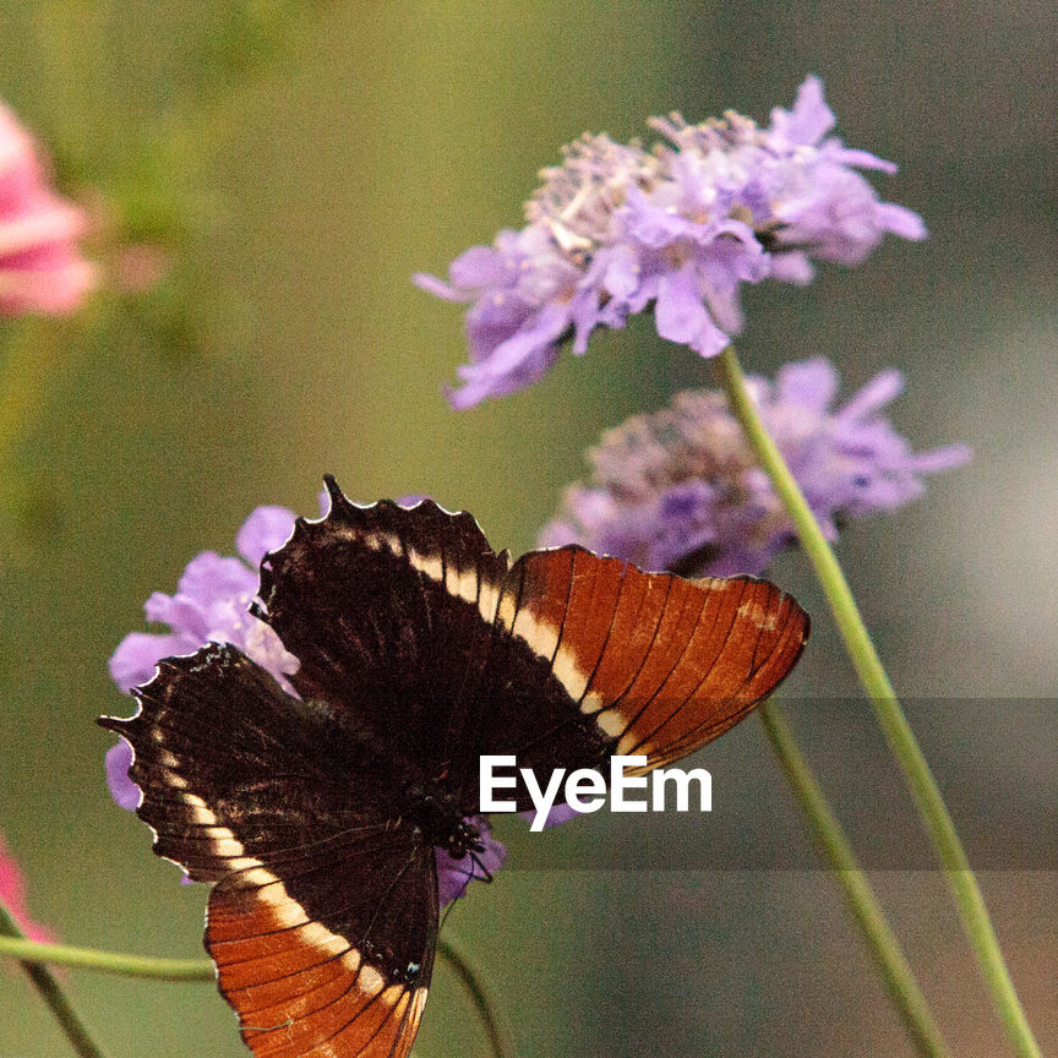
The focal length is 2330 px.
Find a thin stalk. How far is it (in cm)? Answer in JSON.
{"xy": [945, 840], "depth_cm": 22.3}
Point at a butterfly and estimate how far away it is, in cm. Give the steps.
Position in the image: (408, 761)
Endpoints: (207, 942), (633, 566)
Span in the image = sqrt((633 - 207)**2 + (942 - 566)**2) = 568 px
Physical span ~ 4.9 cm
Depth = focal length * physical span / span in the image = 2330 * 4.9 / 568 = 20.1 cm
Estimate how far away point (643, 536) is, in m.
0.284
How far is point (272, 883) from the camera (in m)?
0.198
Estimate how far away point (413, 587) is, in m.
0.206
